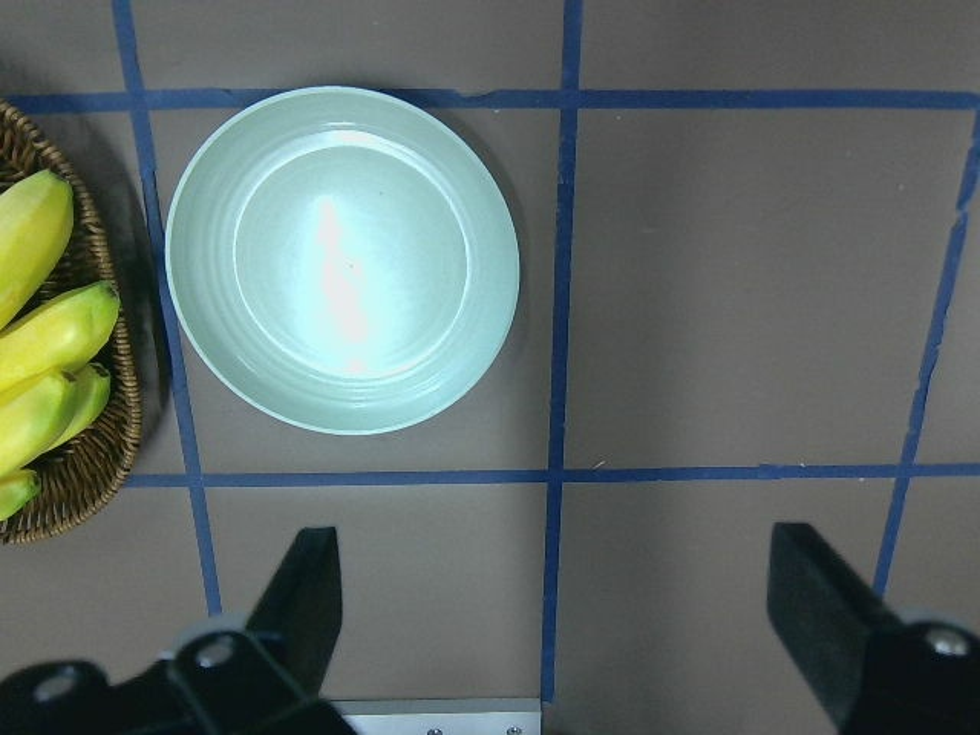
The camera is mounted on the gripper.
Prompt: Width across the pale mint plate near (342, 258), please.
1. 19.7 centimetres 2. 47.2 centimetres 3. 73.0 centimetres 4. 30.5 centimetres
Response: 1

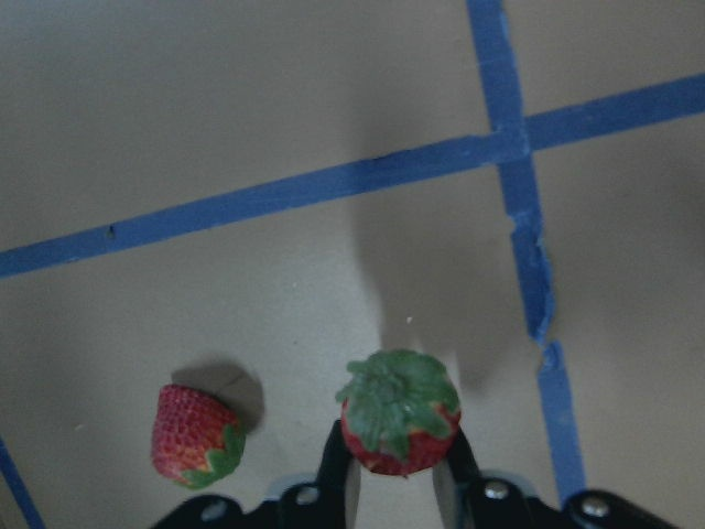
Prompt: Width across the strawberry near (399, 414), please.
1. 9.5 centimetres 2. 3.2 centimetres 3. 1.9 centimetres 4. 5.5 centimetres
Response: 2

